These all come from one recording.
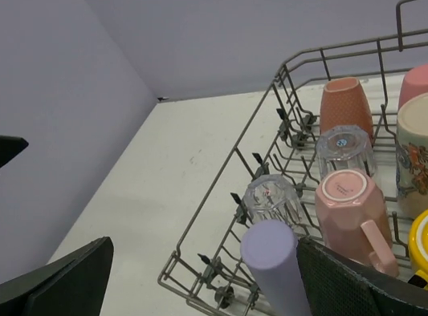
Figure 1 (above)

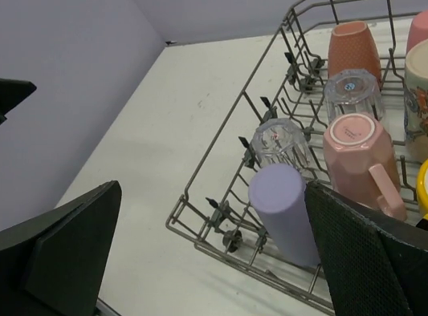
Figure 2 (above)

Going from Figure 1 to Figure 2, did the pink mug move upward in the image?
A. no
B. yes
B. yes
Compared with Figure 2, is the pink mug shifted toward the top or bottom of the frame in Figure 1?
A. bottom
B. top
A. bottom
